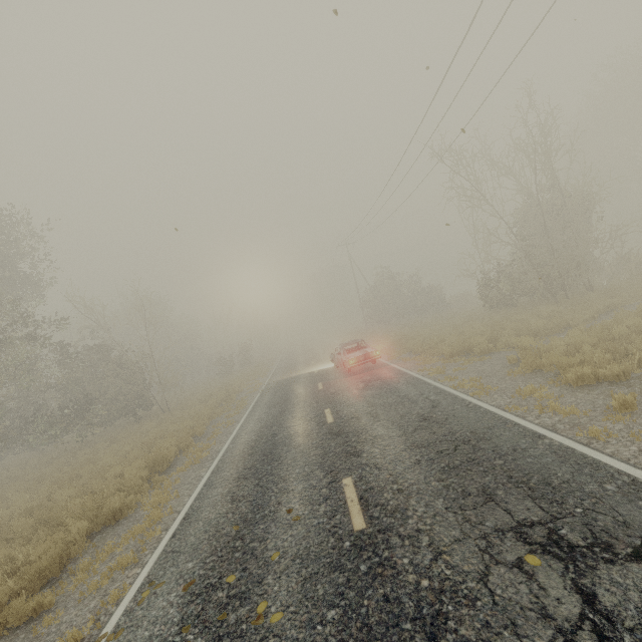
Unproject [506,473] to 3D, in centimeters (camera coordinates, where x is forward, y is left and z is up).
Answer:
(482, -278, -230)

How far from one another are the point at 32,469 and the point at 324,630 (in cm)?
2240

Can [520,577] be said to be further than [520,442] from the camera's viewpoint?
No

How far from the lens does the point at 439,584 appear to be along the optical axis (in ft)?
10.9

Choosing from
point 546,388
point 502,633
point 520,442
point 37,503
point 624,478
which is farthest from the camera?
point 37,503

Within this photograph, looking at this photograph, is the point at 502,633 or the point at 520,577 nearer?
the point at 502,633

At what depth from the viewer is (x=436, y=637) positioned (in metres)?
2.83

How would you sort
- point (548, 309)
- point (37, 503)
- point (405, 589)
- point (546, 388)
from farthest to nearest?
1. point (548, 309)
2. point (37, 503)
3. point (546, 388)
4. point (405, 589)

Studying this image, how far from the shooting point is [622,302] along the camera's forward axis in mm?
14586

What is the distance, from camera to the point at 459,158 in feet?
59.7

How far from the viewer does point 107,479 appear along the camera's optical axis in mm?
11188

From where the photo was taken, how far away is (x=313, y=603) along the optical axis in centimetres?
357

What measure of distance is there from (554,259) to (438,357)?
9306 mm

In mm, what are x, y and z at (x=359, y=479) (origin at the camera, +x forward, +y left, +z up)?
(5820, -700, -2883)

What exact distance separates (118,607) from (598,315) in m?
17.9

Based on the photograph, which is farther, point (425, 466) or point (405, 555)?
point (425, 466)

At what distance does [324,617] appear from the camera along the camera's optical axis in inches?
132

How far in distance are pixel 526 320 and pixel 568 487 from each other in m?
12.9

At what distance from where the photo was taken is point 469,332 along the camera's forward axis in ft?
54.2

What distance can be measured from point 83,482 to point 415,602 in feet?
43.9

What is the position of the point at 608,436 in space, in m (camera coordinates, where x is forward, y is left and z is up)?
(5.23, -4.68, -1.89)
